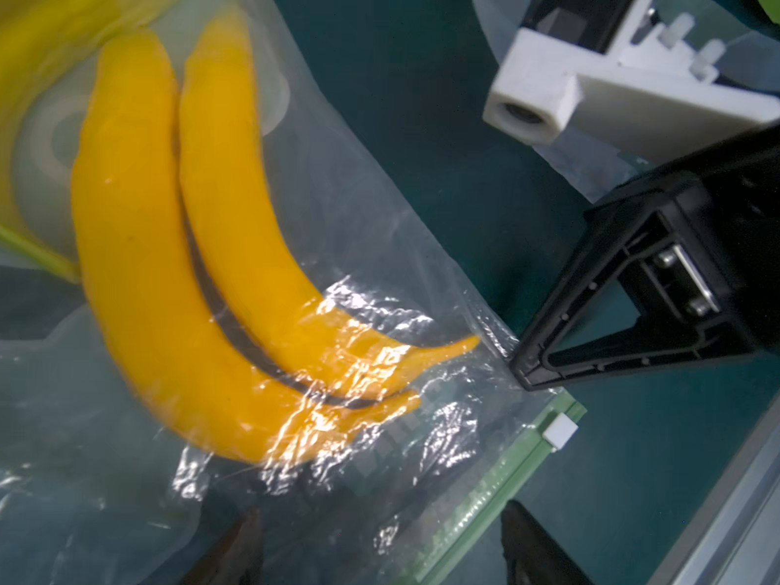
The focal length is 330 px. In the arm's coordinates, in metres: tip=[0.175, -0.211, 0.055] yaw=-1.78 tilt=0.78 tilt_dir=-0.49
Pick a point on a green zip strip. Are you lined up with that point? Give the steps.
Green zip strip: at (449, 545)
Going straight down, the gripper lands at: (358, 469)
Offset right in the image: about 0.038 m
Offset up in the image: about -0.029 m
Image right, in the arm's axes = (cos(yaw), sin(yaw)) = (cos(-1.78), sin(-1.78)) = (-0.208, -0.978)
Image up, in the arm's axes = (-sin(yaw), cos(yaw)) = (0.978, -0.208)
Move = offset right * image right + offset up * image up = 0.038 * (-0.208, -0.978) + (-0.029) * (0.978, -0.208) = (-0.036, -0.031) m
Goal = tip + move = (0.175, -0.211) + (-0.036, -0.031) = (0.139, -0.242) m
Length of the move = sqrt((-0.036)^2 + (-0.031)^2) = 0.048 m
Lined up (within 0.02 m)? 0.048 >= 0.02, so no
